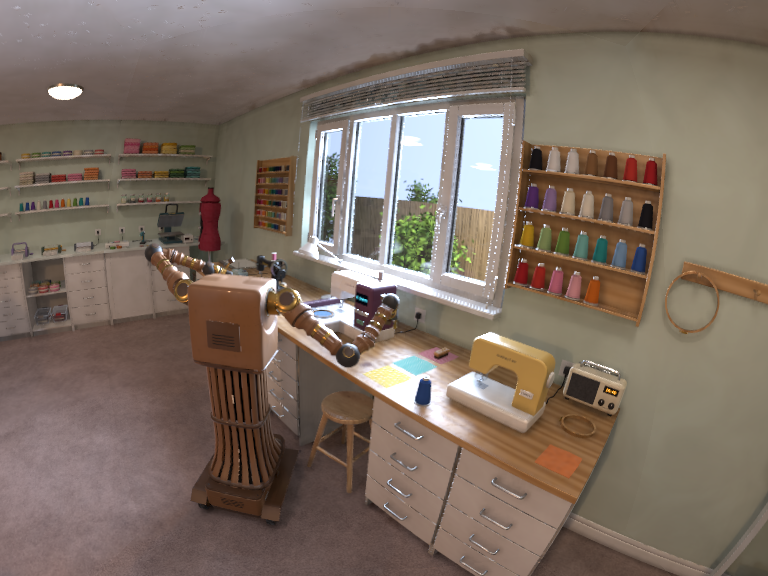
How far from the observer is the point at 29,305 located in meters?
2.560

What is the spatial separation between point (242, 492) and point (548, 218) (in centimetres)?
185.8

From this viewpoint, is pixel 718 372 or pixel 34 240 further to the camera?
pixel 34 240

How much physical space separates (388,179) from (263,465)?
1769 millimetres

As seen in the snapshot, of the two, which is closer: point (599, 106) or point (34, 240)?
point (599, 106)

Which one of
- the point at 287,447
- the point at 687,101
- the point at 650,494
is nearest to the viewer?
the point at 687,101

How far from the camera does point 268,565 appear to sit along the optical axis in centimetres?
117.8

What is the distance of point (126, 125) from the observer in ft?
10.767

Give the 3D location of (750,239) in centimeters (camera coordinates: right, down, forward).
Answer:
(136.6, -18.1, 82.0)

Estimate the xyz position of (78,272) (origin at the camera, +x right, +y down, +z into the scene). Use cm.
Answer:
(-330.6, -16.8, 287.5)

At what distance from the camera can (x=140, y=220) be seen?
148.10 inches

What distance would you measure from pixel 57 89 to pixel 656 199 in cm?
386.1

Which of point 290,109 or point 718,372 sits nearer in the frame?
point 718,372

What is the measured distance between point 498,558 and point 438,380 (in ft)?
2.635

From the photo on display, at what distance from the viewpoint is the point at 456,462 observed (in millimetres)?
1185

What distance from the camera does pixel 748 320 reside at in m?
0.848

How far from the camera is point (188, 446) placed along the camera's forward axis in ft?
6.020

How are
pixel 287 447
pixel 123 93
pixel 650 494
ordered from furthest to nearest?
pixel 123 93, pixel 287 447, pixel 650 494

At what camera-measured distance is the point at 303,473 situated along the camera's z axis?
1.813 m

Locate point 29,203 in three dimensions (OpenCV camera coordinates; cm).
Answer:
(-415.0, -98.9, 262.4)

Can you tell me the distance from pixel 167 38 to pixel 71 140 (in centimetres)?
286.0

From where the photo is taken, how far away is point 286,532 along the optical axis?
1.385 metres

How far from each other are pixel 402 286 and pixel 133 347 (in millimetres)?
2796
